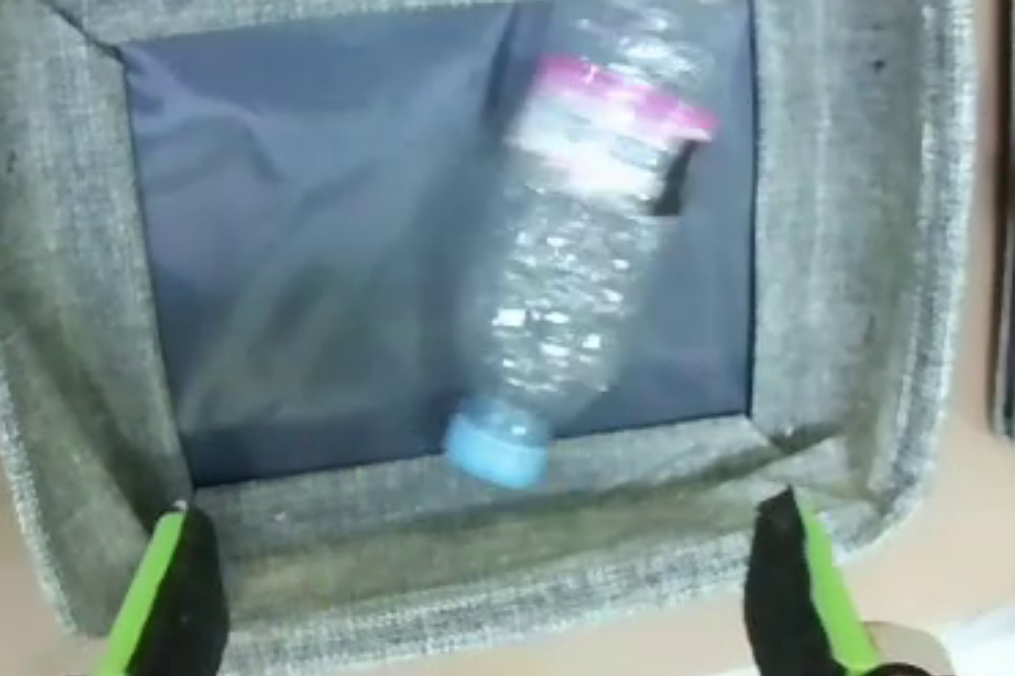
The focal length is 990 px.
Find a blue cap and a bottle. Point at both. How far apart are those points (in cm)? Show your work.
Blue cap: pixel (491, 452), depth ≈ 33.7 cm
Bottle: pixel (608, 124), depth ≈ 30.1 cm
Difference in the image plane ≈ 11.3 cm
Depth difference = 33.7 - 30.1 = 3.6 cm
Straight-line distance = √(difference in the image plane² + depth difference²) = √(11.3² + 3.6²) = 11.9 cm
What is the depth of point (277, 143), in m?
0.314
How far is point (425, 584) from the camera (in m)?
0.309
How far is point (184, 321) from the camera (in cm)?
32.3
